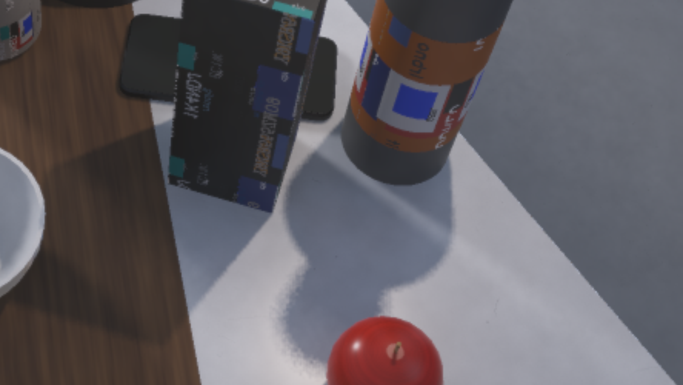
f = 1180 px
nearer the camera, the point at x=33, y=188 or the point at x=477, y=113 - the point at x=33, y=188
the point at x=477, y=113 ↔ the point at x=168, y=80 distance - 1245 mm
estimated depth of the point at x=486, y=90 - 2036 mm
depth of the point at x=336, y=53 - 850 mm
viewer distance to the point at x=168, y=80 - 811 mm
estimated depth of the point at x=425, y=25 - 673 mm
measured depth of the point at x=269, y=171 - 738 mm
